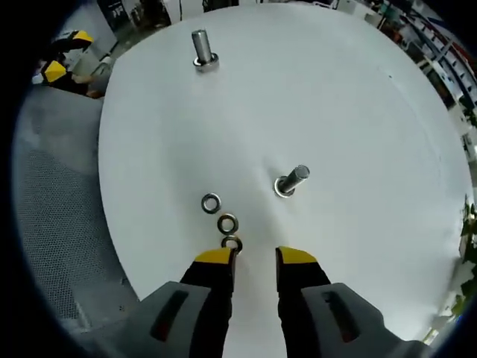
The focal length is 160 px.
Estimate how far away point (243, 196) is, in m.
0.14
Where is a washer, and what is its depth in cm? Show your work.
Position in the image: (211, 195)
Endpoints: (211, 193), (211, 213)
Span in the image = 213 − 193 = 20 px
Physical span ≈ 1.9 cm
Distance from the camera = focal length × physical span / span in the image = 160 × 1.9 / 20 = 15.2 cm
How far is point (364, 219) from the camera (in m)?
0.13
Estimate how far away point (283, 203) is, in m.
0.14
